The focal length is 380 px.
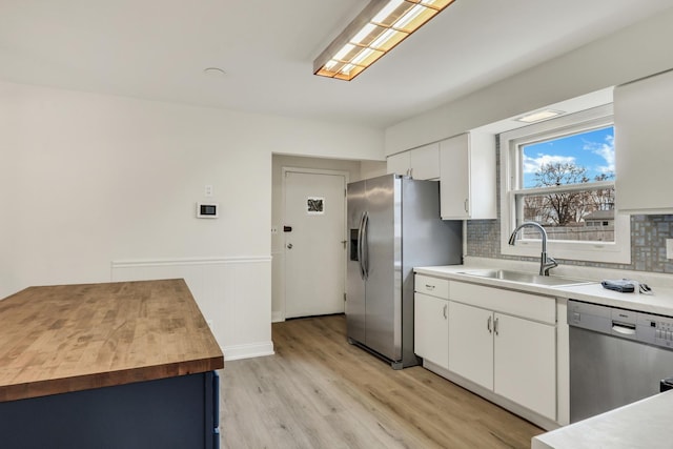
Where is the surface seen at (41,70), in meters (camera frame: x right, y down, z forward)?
(-2.09, -1.09, 2.71)

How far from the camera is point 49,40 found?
7.44 feet

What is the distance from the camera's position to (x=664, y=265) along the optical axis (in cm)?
218

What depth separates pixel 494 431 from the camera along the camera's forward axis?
227 cm

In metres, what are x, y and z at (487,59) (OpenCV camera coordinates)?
(0.98, -1.07, 2.49)

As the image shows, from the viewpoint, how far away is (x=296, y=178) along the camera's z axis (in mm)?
4949

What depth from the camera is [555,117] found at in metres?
2.77

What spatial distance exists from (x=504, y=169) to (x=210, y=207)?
2.61m

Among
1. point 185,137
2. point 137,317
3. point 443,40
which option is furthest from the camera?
point 185,137

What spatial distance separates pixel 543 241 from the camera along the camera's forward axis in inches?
108

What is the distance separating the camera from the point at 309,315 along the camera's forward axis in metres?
5.04

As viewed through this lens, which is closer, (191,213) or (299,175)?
(191,213)

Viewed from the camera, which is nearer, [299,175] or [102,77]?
[102,77]

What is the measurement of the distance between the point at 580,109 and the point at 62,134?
153 inches

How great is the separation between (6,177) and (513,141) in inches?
158

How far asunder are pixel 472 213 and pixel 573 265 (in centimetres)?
82

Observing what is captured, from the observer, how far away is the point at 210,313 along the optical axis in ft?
11.6

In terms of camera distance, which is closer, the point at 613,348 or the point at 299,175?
the point at 613,348

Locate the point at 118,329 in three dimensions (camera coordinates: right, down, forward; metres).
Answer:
(-0.78, 0.38, 1.37)

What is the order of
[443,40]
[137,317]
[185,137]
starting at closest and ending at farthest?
[137,317], [443,40], [185,137]

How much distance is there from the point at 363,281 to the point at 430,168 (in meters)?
1.26

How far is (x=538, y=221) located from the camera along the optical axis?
303 cm

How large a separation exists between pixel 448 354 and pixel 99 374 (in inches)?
99.5
